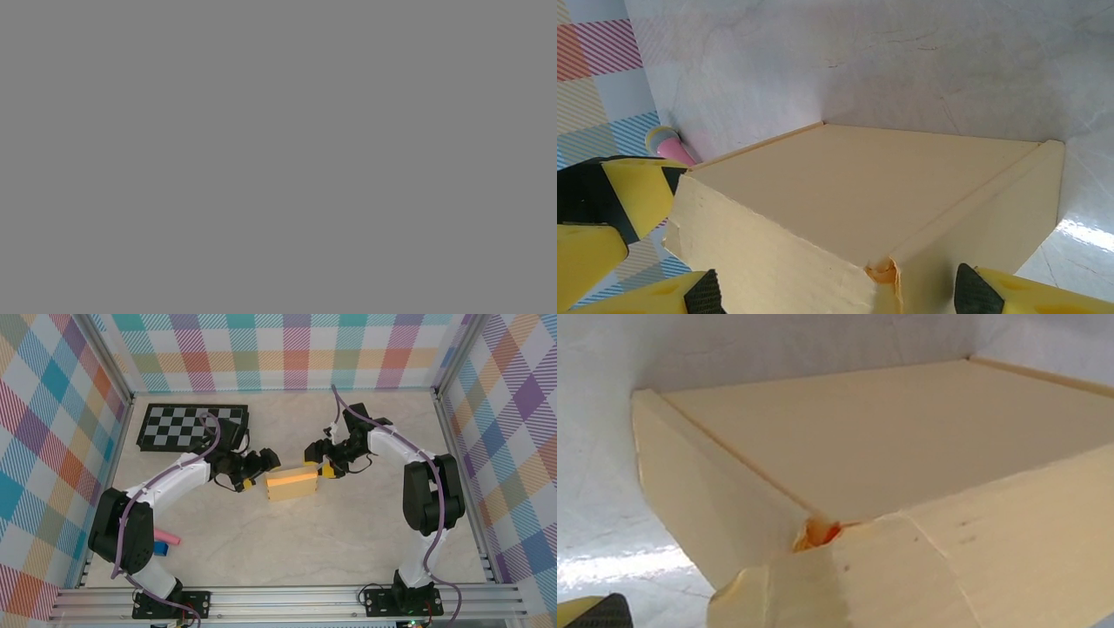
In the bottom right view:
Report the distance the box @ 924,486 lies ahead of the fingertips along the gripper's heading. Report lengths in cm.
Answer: Close to 3 centimetres.
